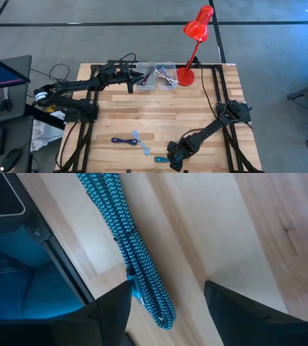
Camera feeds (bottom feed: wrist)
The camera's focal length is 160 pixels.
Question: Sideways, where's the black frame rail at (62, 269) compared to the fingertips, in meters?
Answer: left 0.093 m

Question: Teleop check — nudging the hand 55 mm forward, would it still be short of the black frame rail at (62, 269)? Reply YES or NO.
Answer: NO

